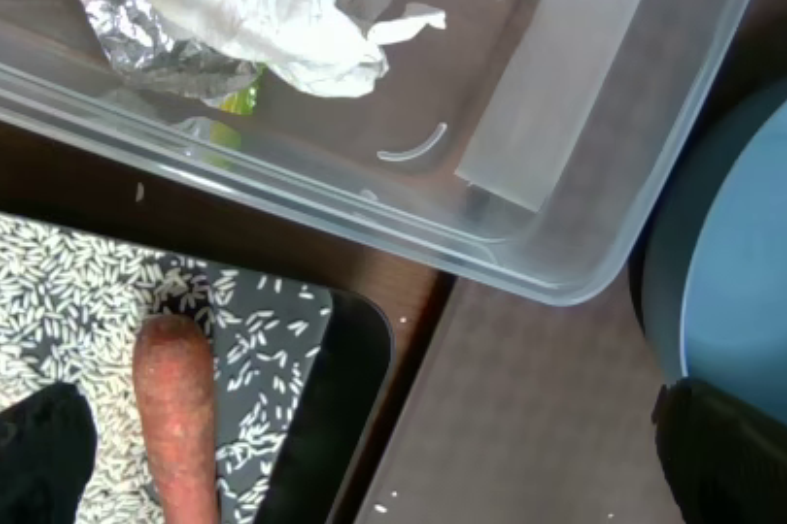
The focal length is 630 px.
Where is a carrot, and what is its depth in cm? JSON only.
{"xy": [173, 358], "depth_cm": 21.1}
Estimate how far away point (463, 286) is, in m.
0.277
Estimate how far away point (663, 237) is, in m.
0.283
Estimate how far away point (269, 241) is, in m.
0.244
